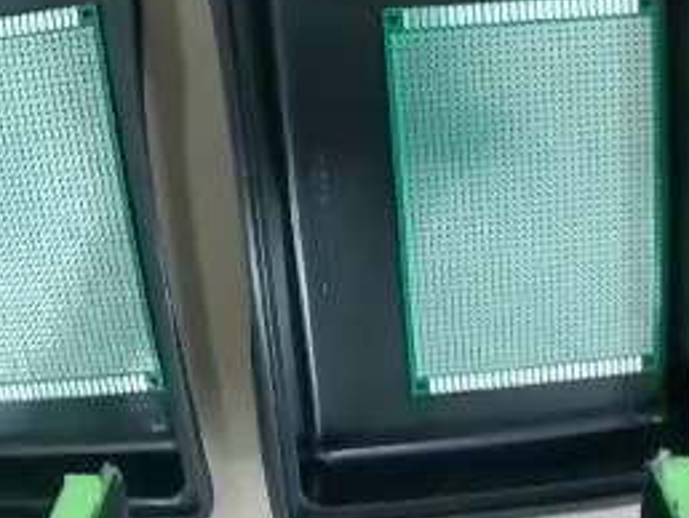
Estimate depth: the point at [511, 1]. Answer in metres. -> 0.260
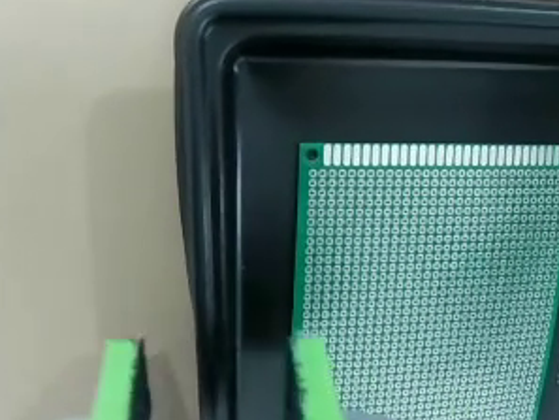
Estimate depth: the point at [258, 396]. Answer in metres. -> 0.185
